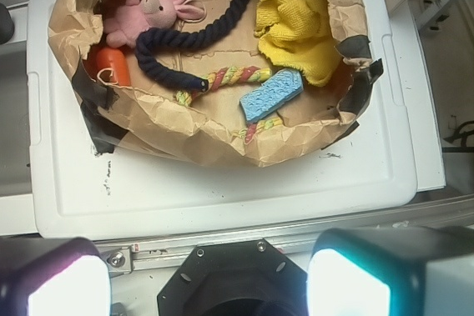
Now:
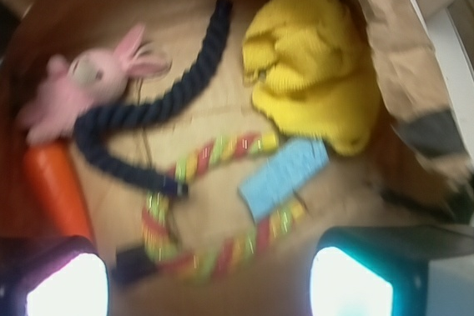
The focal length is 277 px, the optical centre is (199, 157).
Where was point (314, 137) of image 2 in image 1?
[294, 70]
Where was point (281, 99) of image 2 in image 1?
[278, 49]
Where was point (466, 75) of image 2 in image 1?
[415, 56]
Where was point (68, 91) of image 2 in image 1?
[137, 15]
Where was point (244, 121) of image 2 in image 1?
[250, 59]
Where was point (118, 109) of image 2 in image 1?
[169, 32]
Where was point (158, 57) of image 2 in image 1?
[198, 8]
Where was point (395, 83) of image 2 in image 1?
[338, 21]
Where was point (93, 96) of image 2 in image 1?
[154, 21]
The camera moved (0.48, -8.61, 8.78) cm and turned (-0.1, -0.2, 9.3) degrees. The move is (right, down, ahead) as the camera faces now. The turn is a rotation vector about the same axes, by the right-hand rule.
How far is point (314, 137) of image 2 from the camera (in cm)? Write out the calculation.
Same point in image 1: (294, 70)
Lens distortion: small
With the camera's turn undone = (294, 70) rotated by (0.1, 0.2, -9.3) degrees = (280, 55)
Shift in y = 55 − 137 = -82 px
Pixels from centre = 55 − 157 = -102 px
Depth = (focal length × move down − pixels from centre × move ahead) ÷ shift = (277 × (-8.61) − (-102) × 8.78) ÷ (-82) = (-2384.97 − (-895.56)) ÷ (-82) = -1489.41 ÷ (-82) = 18.2 cm
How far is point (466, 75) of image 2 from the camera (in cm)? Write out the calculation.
Same point in image 1: (415, 56)
Lens distortion: too large to triangulate
Depth by eye ≈ 20.2 cm
